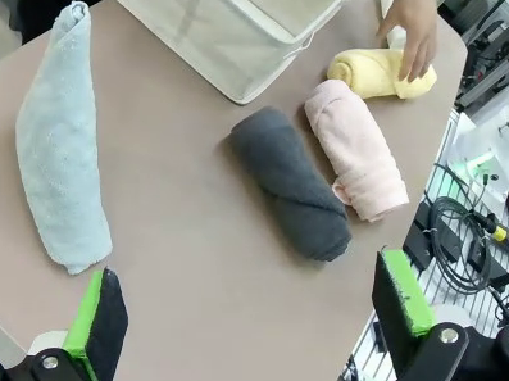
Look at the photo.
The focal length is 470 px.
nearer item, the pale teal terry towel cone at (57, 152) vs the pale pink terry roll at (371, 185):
The pale teal terry towel cone.
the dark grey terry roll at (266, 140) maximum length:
20.5cm.
